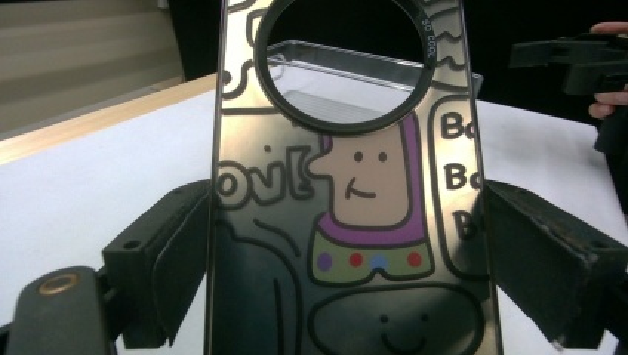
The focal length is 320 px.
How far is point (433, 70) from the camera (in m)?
0.088
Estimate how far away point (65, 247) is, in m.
0.221
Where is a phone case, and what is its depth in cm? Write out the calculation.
Pixel: (350, 264)
Opposite edges: (212, 177), (480, 177)
Size in the image = 480 − 212 = 268 px
True size ≈ 6.9 cm
Distance = focal length × true size ÷ size in the image = 320 × 6.9 ÷ 268 = 8.2 cm
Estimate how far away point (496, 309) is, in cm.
7.8
